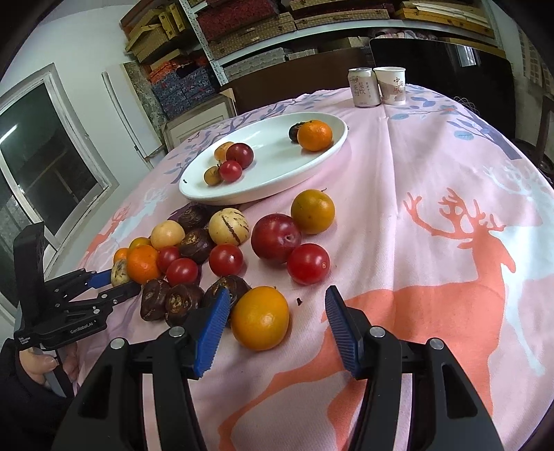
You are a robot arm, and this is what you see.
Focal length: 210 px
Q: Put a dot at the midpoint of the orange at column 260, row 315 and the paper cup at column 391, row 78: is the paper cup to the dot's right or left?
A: Right
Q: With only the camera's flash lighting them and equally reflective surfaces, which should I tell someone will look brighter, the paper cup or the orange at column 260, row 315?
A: The orange
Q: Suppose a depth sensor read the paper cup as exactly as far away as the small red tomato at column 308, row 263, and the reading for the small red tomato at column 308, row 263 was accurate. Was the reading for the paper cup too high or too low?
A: Too low
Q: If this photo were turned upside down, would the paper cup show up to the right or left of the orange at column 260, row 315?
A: Left
